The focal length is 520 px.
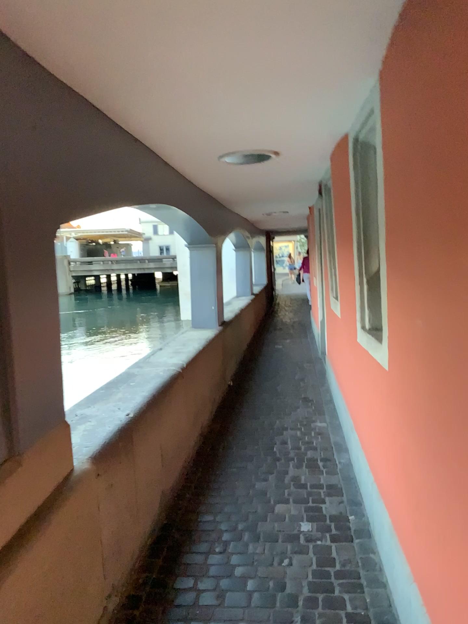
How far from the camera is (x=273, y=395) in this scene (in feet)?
16.3

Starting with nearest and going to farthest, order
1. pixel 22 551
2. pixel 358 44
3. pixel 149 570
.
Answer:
1. pixel 22 551
2. pixel 358 44
3. pixel 149 570

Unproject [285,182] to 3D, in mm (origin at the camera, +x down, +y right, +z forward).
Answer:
(-1044, 446, 4438)

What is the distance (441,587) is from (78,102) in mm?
1993

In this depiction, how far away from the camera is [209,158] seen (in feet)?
10.8

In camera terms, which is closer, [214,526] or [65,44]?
[65,44]

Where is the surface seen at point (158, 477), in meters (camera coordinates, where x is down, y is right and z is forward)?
(0.93, -0.40, 2.80)

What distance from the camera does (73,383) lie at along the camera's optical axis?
3029 millimetres

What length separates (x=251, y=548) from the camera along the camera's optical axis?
8.12ft

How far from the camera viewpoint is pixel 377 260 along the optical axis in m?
2.62

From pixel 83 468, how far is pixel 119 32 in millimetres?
1484

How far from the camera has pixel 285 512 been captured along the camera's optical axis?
2795 millimetres

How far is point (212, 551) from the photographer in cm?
248

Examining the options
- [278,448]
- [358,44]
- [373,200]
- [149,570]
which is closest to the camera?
[358,44]

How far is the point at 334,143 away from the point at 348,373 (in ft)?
4.87

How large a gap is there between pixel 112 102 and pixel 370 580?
226 centimetres

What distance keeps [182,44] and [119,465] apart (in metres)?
1.65

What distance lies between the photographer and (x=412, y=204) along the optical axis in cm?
152

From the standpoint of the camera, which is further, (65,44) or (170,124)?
(170,124)

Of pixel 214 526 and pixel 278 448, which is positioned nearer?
pixel 214 526

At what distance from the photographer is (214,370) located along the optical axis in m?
4.55

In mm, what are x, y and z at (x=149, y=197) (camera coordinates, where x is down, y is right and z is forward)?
(-600, -469, 2896)

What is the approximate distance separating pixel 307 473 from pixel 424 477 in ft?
5.85
